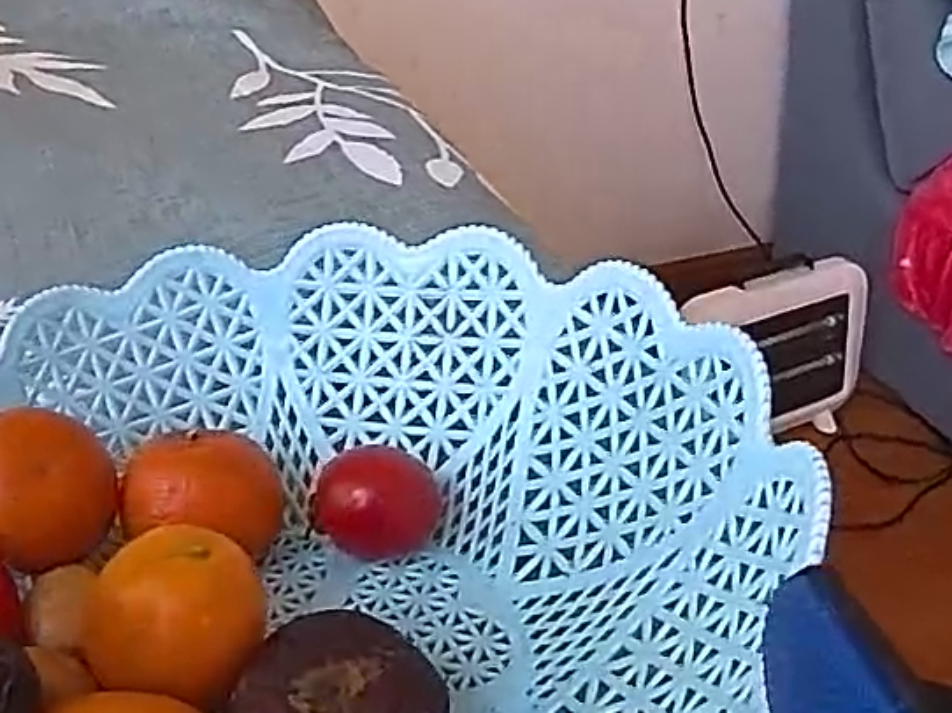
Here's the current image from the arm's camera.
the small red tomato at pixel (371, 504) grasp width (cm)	3.0
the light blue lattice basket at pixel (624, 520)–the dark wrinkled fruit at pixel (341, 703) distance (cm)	7.9
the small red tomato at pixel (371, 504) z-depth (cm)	24.7
